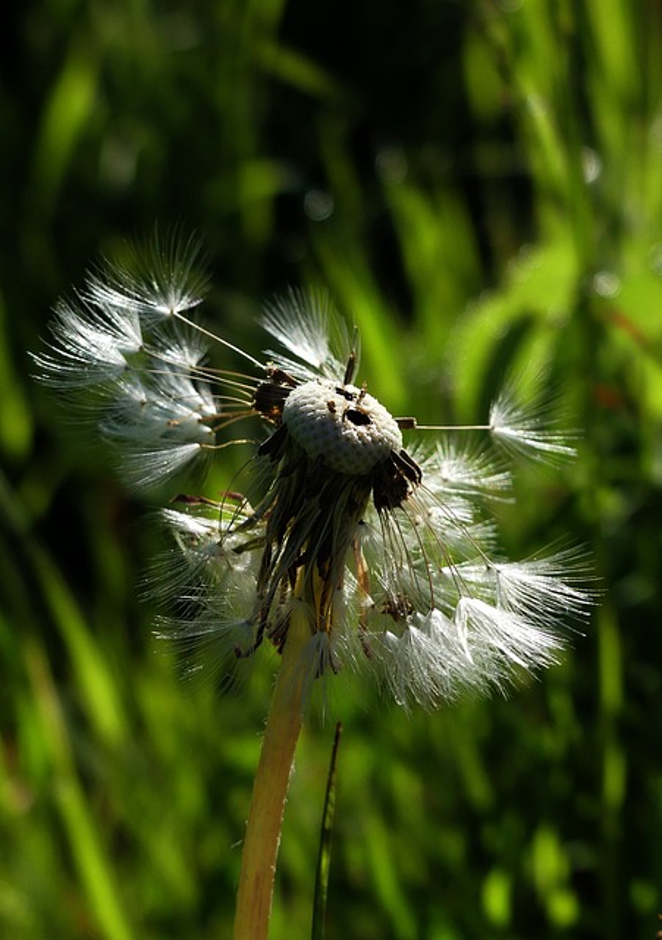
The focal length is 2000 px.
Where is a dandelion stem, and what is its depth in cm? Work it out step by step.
Location: (272, 787)
Edges: (245, 937), (301, 608)
Apparent span = √((301 − 245)² + (937 − 608)²) = 334 px
Actual span ≈ 2.4 cm
Depth = focal length × actual span ÷ apparent span = 2000 × 2.4 ÷ 334 = 14.4 cm
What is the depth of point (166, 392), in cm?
17.3
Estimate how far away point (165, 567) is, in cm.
15.6
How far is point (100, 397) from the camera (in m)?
0.172
